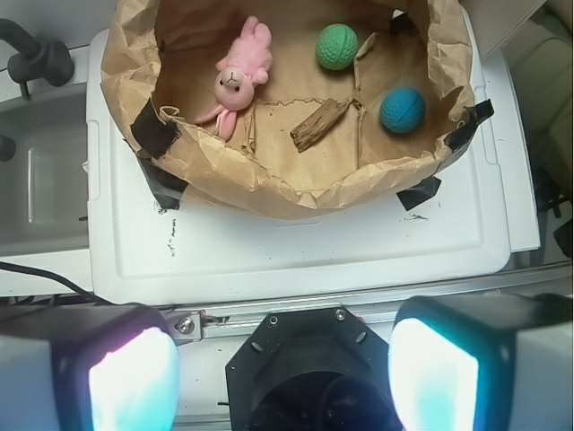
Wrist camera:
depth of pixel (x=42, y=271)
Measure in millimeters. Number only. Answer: 290
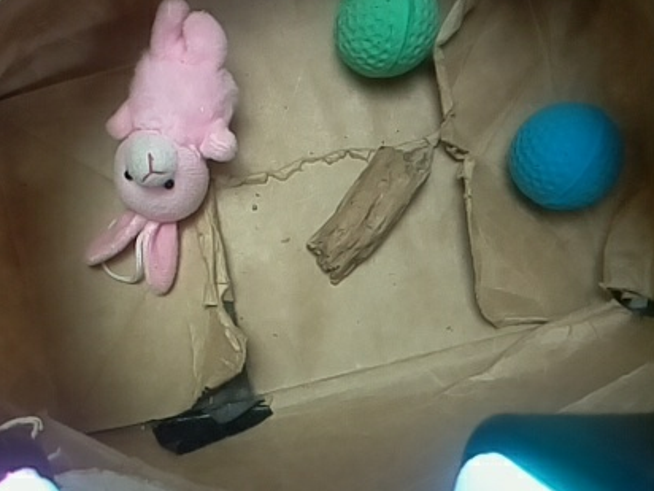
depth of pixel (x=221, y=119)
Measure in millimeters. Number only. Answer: 195
